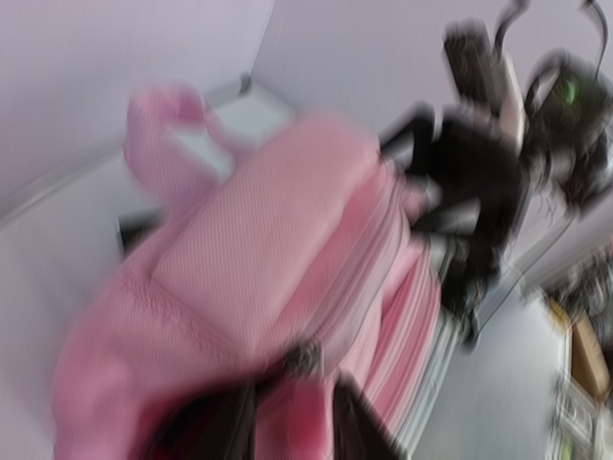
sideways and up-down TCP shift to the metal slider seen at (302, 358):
0.1 cm right, 0.3 cm up.
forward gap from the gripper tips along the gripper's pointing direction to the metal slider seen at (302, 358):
1.1 cm.
